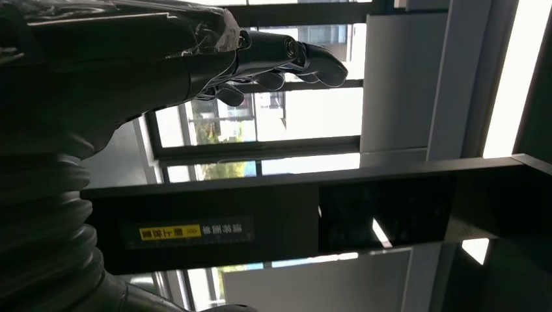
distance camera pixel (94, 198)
~16.6 in
